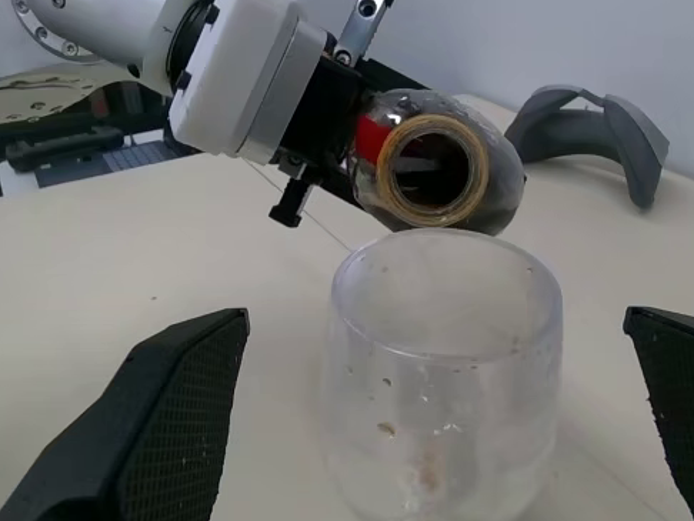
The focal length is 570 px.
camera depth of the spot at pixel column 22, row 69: 0.225 m
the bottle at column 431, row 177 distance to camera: 0.176 m
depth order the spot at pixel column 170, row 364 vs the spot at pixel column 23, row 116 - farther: The spot at pixel column 23, row 116
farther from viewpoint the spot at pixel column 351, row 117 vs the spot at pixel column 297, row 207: The spot at pixel column 297, row 207
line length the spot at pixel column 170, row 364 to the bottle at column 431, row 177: 0.120 m
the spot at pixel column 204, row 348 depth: 0.082 m
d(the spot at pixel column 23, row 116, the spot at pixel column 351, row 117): 0.157 m
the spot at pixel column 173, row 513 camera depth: 0.070 m
